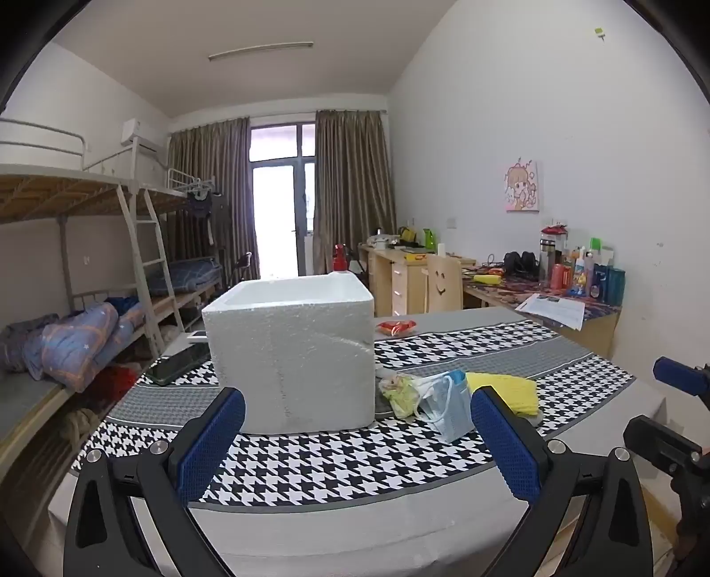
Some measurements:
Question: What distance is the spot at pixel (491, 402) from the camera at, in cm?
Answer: Approximately 9.2 cm.

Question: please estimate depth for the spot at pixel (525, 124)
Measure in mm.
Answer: Around 1078 mm.

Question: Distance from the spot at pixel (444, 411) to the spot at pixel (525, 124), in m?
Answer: Best guess: 1.675 m.

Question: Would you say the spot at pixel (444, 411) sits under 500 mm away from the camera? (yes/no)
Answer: yes

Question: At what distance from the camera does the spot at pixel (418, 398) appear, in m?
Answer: The spot at pixel (418, 398) sits about 0.317 m away.

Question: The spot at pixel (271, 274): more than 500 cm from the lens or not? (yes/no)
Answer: no

